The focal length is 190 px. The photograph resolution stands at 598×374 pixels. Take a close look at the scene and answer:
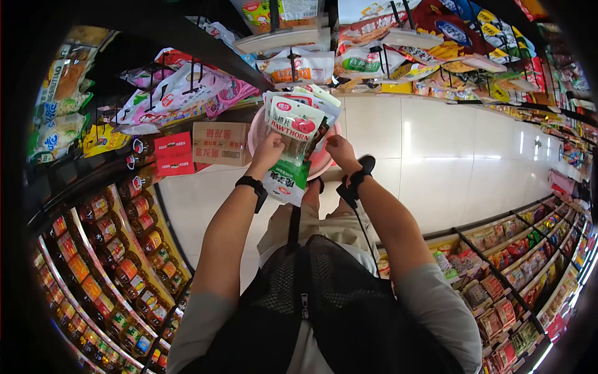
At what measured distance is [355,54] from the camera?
519 mm

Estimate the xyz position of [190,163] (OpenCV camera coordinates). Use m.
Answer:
(-0.785, -0.156, 1.024)

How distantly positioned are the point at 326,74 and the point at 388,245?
1.951ft

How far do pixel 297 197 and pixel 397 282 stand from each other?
0.420 metres

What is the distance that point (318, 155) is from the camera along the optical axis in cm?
77.3

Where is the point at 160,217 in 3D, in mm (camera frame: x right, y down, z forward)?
(-1318, 252, 1232)

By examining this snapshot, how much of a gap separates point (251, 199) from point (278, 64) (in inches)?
17.76

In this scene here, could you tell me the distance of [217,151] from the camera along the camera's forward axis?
0.942m

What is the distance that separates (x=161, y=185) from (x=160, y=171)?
1.315 feet

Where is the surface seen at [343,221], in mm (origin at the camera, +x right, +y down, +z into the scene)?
(106, 122, 687)

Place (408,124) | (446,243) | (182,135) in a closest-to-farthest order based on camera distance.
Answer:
1. (182,135)
2. (408,124)
3. (446,243)

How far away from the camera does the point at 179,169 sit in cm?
105.0

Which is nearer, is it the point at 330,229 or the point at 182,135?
the point at 330,229

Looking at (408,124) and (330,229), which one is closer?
(330,229)

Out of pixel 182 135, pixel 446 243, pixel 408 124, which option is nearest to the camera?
pixel 182 135

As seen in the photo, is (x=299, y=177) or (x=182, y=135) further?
(x=182, y=135)

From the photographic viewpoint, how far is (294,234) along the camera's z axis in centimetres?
56.9

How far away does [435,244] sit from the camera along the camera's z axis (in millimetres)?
1471

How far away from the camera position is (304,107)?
538 mm

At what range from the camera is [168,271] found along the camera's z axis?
1.193 meters

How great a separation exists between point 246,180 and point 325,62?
44.3cm

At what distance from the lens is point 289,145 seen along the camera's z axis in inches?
25.37

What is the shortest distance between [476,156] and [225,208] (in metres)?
1.990
